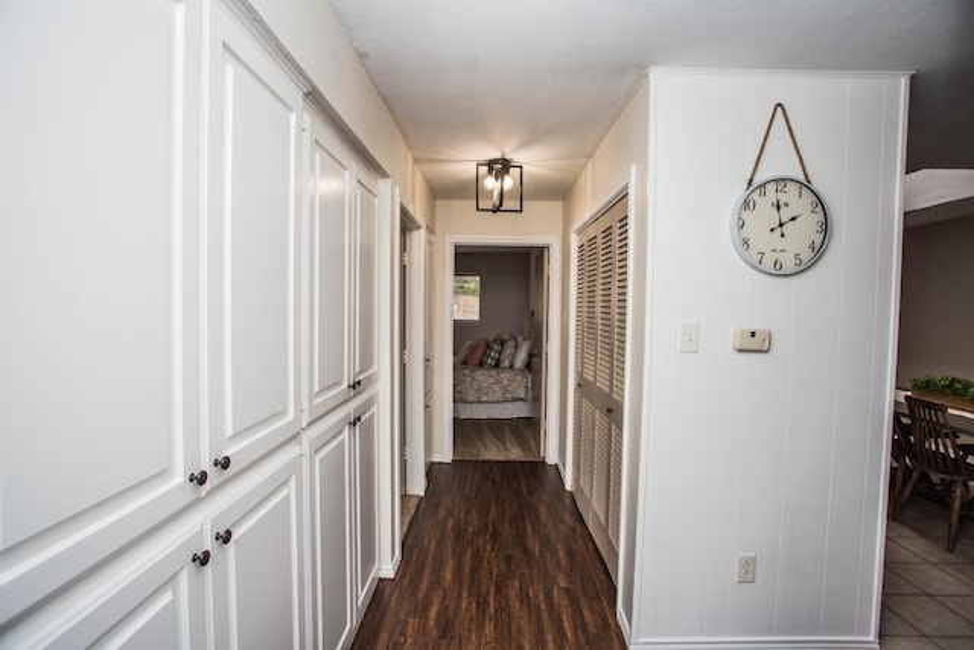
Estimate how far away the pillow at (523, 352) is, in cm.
569.3
